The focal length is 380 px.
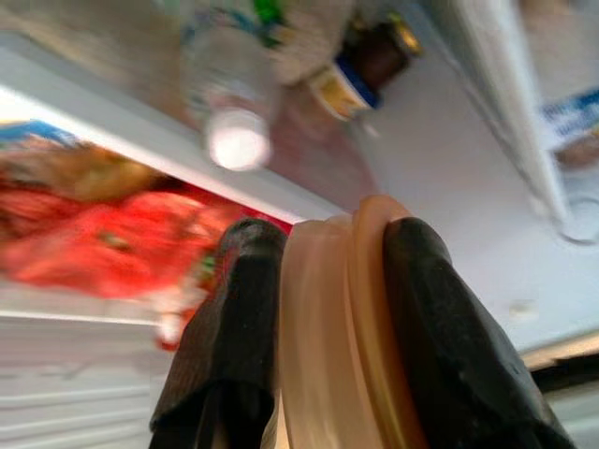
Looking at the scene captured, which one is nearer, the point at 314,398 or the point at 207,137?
the point at 314,398

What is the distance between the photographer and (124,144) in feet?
0.579

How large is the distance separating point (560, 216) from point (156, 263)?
0.385 meters

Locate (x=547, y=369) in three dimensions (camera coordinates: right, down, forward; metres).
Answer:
(0.242, 0.144, 0.377)

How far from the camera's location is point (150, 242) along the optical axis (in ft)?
1.046

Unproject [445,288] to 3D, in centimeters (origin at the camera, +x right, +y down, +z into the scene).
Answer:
(2.4, 1.1, 6.5)

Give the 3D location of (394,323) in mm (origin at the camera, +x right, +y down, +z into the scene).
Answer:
(17, 18, 70)

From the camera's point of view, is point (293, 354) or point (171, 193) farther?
point (171, 193)

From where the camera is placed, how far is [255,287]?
0.231 feet

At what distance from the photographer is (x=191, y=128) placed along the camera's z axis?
212mm

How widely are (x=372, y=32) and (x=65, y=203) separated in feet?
1.309

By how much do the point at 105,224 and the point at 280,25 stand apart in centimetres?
24.1

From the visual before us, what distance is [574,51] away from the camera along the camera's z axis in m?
0.181

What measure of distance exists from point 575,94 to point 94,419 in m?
0.692

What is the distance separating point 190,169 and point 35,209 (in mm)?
180

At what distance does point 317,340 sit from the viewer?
72 mm

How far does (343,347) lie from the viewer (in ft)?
0.228

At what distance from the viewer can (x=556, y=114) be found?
0.236m

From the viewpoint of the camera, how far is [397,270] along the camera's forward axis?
7.4 centimetres

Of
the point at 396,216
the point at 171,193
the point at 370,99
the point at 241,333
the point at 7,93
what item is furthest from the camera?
the point at 370,99

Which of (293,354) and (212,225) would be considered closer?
(293,354)

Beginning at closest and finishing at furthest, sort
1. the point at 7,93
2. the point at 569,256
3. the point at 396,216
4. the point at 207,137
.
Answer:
1. the point at 396,216
2. the point at 7,93
3. the point at 207,137
4. the point at 569,256
